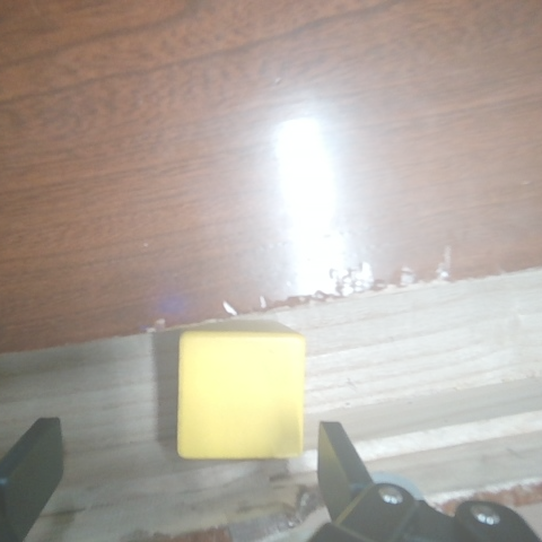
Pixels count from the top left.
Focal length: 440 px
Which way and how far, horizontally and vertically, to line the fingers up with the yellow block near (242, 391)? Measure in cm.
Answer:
Approximately 1.8 centimetres to the right and 1.2 centimetres up.
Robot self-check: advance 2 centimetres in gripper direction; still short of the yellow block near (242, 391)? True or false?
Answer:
False
